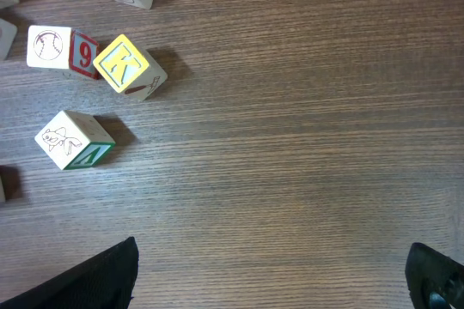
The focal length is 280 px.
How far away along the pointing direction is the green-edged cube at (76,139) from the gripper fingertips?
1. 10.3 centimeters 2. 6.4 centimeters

1. 10.3 centimeters

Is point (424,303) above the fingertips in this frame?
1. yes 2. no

2. no

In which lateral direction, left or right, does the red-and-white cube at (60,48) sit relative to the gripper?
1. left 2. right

1. left

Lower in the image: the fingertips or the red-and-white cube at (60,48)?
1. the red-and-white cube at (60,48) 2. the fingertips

2. the fingertips

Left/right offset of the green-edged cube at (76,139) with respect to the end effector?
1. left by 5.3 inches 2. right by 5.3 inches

1. left by 5.3 inches

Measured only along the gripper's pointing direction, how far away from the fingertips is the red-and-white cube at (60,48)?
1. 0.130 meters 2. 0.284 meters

1. 0.130 meters

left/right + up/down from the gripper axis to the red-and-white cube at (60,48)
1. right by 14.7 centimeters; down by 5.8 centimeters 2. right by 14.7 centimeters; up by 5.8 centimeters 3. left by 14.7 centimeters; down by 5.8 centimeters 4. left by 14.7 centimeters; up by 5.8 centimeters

4. left by 14.7 centimeters; up by 5.8 centimeters

